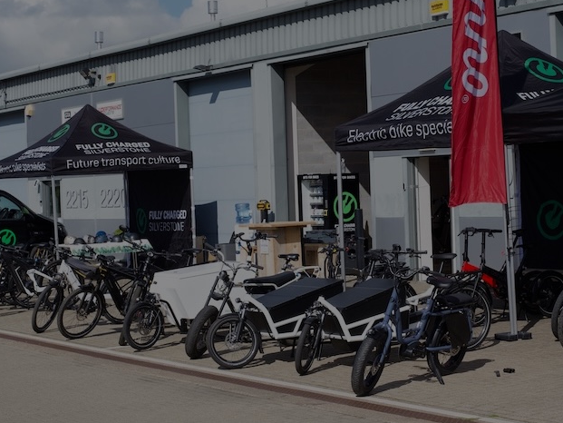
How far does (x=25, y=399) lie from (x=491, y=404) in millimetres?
3884

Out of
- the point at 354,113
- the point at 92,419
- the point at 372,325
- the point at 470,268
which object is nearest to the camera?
the point at 92,419

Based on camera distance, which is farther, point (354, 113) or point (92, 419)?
point (354, 113)

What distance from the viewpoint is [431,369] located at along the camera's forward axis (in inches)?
356

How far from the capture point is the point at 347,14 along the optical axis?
62.6 ft

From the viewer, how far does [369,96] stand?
1853 centimetres

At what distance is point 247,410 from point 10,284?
27.8ft

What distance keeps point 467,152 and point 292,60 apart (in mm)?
9862

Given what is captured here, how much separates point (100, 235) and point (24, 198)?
44.9ft

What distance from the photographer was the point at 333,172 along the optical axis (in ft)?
71.0

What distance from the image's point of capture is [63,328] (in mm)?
12430

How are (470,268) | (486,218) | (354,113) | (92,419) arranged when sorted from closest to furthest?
(92,419)
(470,268)
(486,218)
(354,113)

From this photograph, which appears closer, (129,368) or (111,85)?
(129,368)

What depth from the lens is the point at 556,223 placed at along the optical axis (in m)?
13.8

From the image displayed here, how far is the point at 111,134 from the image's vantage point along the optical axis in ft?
60.0

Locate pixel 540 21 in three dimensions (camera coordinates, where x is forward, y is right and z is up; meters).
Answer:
(15.59, 3.89, 2.85)

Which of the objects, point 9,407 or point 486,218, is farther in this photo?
point 486,218

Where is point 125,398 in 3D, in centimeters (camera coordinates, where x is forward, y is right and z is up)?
(879, -131, -157)

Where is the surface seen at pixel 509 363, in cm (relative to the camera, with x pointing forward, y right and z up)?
(964, 212, -141)

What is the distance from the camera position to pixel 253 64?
21.4 m

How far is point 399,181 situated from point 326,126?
163 inches

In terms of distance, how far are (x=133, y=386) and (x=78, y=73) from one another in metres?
19.1

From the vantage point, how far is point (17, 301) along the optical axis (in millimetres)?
15724
